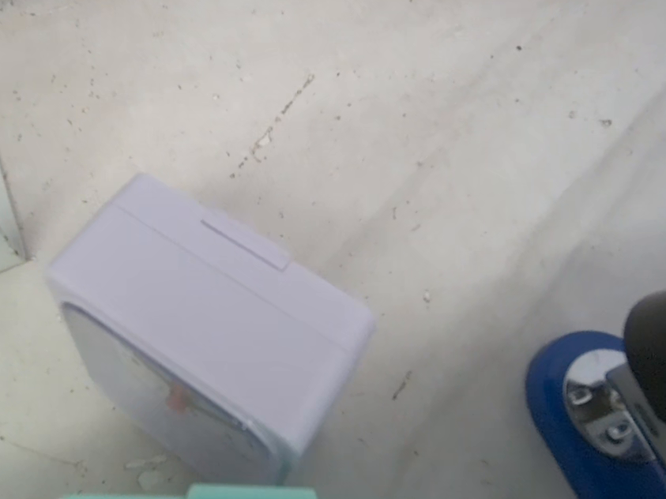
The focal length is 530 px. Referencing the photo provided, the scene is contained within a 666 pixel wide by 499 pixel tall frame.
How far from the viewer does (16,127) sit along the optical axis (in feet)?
0.605

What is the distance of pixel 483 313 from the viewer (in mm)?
174

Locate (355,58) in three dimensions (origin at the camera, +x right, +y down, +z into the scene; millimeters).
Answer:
(6, -69, 220)

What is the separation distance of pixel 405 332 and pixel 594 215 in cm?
7.9

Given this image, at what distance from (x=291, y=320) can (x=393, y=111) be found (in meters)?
0.129

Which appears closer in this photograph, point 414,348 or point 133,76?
point 414,348

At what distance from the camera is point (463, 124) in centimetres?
21.0

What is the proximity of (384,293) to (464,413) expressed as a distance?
0.040 metres

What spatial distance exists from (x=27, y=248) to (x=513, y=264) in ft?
0.522

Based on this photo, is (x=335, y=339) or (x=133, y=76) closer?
(x=335, y=339)

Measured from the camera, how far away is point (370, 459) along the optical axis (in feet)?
0.480

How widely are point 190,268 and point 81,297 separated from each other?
2.1 centimetres

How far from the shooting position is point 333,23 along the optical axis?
0.749 ft

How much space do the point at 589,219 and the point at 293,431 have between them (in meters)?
0.146

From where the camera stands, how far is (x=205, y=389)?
8.9cm

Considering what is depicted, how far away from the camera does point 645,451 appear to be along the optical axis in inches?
5.85

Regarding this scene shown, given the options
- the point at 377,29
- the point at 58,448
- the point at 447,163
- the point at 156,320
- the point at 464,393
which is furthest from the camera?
the point at 377,29

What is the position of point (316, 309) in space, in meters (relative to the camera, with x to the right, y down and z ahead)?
(-0.004, 0.011, 0.100)

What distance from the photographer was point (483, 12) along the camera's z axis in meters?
0.241

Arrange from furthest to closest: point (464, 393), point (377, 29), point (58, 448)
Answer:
point (377, 29)
point (464, 393)
point (58, 448)

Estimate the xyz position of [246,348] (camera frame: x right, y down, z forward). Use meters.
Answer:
(-0.016, 0.017, 0.093)

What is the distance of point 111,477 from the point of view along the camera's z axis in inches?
5.25

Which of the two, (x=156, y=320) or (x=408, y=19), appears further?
(x=408, y=19)
